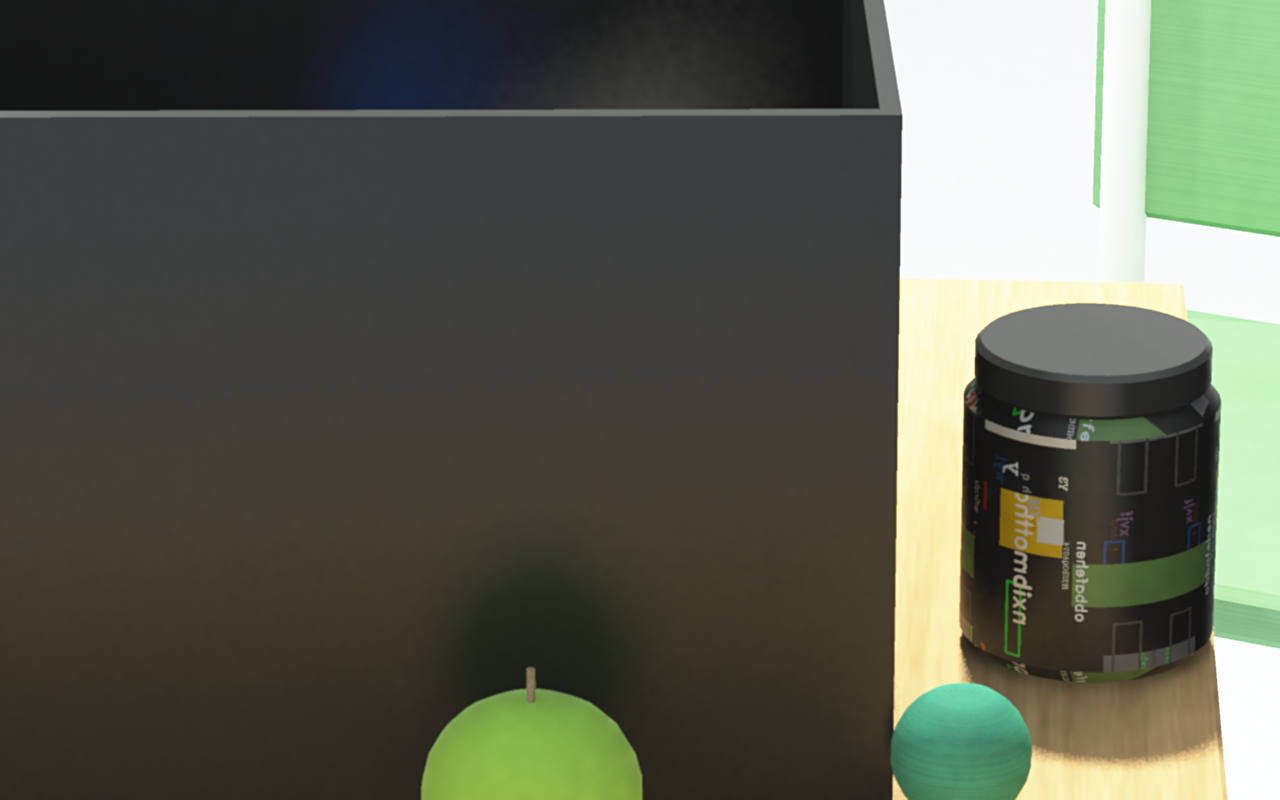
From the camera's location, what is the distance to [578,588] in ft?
5.045

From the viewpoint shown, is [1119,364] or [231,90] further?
[231,90]

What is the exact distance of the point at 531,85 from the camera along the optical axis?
1.790 metres

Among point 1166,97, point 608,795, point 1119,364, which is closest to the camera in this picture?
point 608,795

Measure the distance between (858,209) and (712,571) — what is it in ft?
0.398

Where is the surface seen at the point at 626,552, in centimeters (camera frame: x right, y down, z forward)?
(-0.4, 4.6, 153.4)

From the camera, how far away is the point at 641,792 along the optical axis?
4.895ft

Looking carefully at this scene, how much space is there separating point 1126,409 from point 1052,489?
35 millimetres

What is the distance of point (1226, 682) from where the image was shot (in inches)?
146.51

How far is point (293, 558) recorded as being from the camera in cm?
153.5

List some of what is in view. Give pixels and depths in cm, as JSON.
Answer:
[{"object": "ball", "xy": [961, 746], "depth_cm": 152.6}]

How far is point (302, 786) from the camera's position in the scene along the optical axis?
1560mm

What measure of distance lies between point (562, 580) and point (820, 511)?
0.263 ft

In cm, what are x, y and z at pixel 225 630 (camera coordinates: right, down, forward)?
(-12.5, 6.9, 154.2)

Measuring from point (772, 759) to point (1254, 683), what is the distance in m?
2.203

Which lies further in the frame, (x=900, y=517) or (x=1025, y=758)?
(x=900, y=517)

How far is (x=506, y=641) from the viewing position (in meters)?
1.543

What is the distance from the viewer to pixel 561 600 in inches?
60.59
